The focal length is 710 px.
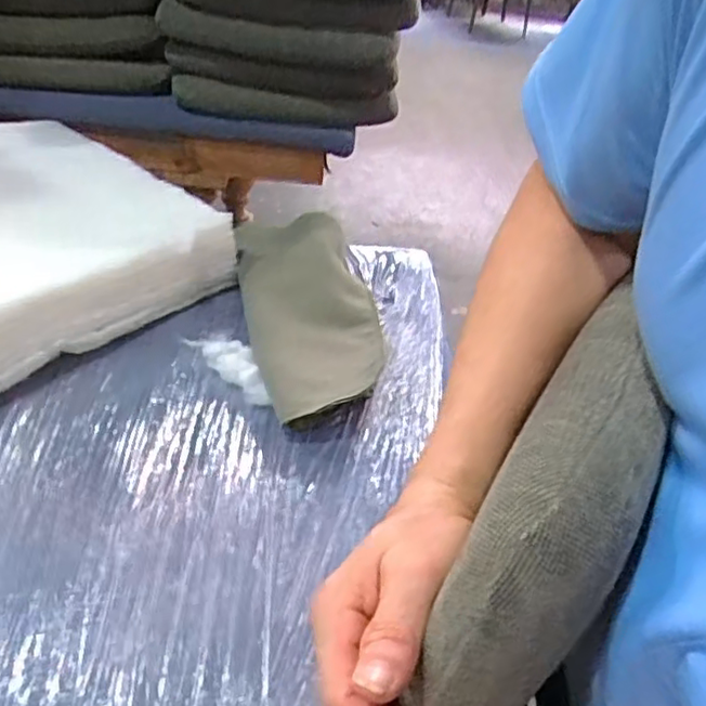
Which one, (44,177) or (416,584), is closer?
(416,584)

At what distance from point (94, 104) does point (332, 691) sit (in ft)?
4.29

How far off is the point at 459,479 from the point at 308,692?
35.7cm

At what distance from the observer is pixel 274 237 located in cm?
113.9

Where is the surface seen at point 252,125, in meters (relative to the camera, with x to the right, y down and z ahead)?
(-0.190, -0.433, 1.344)

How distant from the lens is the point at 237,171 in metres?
1.45

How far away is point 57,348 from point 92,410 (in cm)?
10.2

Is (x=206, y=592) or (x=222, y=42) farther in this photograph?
(x=222, y=42)

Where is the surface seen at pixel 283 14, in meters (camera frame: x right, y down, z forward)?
(-0.120, -0.579, 1.212)

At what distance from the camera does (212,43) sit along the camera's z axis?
1.27m

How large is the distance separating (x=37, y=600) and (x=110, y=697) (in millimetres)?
124

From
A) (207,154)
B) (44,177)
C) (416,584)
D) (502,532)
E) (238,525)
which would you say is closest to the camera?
(502,532)

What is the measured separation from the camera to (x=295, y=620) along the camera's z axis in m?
0.69

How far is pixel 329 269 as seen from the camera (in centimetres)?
111.5

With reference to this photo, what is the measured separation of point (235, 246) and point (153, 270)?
151 mm

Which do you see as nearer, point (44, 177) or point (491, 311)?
point (491, 311)

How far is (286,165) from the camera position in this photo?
1370 mm

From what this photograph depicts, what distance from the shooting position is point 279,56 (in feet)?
4.19

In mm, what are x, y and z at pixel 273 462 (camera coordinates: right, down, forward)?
(-95, 132, 848)

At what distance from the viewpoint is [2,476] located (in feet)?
2.57

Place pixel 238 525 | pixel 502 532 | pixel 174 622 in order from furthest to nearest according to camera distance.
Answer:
pixel 238 525
pixel 174 622
pixel 502 532

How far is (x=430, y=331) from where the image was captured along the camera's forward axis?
109.4 centimetres

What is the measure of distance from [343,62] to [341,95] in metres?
0.06
